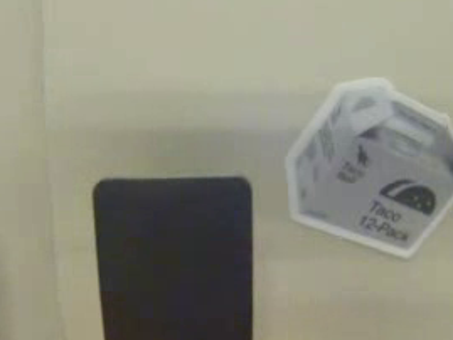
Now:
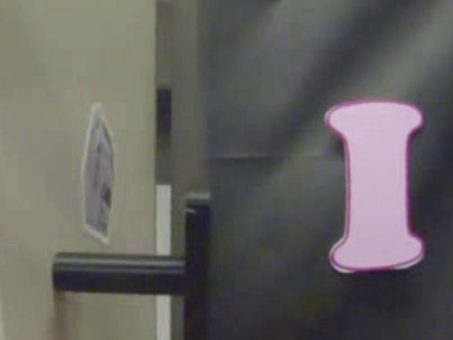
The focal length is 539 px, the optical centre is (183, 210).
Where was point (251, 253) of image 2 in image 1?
out of view
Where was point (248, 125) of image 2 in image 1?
out of view
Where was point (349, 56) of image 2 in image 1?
out of view
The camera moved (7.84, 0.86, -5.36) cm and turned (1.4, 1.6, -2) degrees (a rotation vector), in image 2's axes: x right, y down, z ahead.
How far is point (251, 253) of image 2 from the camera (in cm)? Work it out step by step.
Same point in image 1: out of view, so can't triangulate
Depth by eye ≈ 25.3 cm
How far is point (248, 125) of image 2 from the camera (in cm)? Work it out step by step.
Same point in image 1: out of view, so can't triangulate
Depth by eye ≈ 24.6 cm
